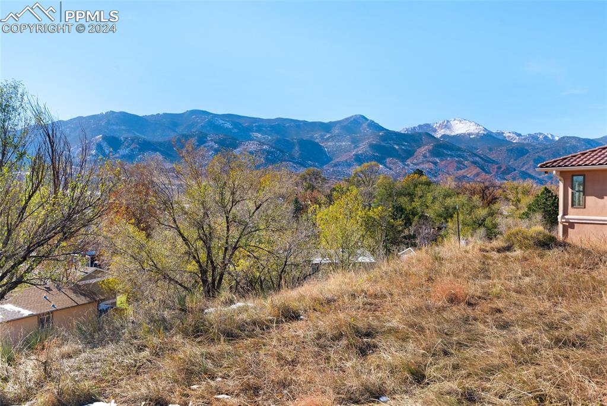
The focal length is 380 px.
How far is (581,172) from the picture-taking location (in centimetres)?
1402

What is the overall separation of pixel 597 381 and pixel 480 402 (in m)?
0.93

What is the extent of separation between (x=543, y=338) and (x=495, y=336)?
439mm

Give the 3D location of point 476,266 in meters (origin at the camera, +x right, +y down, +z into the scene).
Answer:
(3.34, 1.22, 7.23)

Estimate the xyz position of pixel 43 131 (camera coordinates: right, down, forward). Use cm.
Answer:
(-442, -122, 636)

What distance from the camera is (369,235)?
29062mm

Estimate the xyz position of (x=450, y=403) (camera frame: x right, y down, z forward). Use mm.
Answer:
(1120, 1532, 2865)

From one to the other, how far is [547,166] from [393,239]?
1838 cm

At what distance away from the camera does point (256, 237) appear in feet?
43.3

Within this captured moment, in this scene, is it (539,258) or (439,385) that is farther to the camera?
(539,258)

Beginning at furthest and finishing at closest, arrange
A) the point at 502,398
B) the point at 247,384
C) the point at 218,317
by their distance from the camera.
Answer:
the point at 218,317, the point at 247,384, the point at 502,398

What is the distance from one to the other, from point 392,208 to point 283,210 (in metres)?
22.5

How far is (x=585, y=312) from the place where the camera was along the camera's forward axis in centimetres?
440

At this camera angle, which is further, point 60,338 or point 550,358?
point 60,338

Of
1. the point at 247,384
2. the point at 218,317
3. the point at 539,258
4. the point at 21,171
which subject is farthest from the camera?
the point at 539,258

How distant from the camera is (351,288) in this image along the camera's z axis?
20.9 ft

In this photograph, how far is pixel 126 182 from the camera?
10070mm

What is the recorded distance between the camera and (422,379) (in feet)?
11.1

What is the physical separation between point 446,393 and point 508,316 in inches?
80.3

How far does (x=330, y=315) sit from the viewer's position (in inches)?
193

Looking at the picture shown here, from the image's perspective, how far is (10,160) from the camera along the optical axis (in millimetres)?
6219

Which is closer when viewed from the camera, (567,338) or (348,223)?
(567,338)

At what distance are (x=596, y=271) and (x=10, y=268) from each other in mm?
9600
